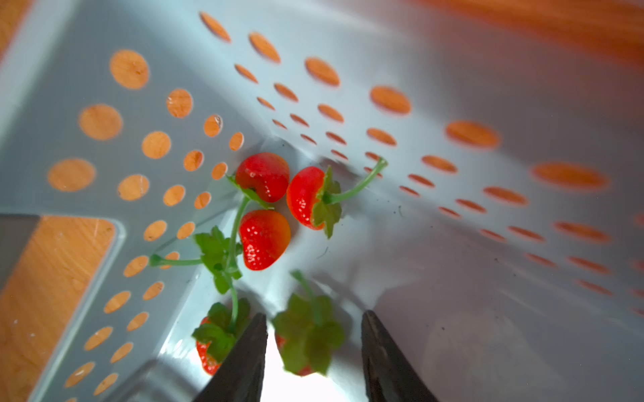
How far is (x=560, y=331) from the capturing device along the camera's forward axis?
0.285 feet

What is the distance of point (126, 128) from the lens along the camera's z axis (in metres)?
0.067

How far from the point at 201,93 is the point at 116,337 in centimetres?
10.2

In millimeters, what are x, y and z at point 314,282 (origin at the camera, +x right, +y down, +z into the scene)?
(-1, 39, 110)

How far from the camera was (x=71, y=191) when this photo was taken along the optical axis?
0.062m

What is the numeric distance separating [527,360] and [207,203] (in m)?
0.147

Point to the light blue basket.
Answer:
(452, 86)

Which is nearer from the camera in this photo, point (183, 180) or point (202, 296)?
point (183, 180)

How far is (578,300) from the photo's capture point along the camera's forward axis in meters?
0.087

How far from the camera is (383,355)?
70 millimetres

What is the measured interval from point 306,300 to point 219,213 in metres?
0.061

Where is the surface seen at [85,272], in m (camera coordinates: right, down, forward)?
(-0.150, 0.047, 0.147)

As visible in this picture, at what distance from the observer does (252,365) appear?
0.243 ft

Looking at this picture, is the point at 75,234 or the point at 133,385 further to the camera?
the point at 75,234

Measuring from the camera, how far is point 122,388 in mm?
112

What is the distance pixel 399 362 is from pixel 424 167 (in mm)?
54

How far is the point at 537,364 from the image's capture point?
87mm

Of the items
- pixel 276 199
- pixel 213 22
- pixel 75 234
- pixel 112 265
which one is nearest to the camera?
pixel 213 22
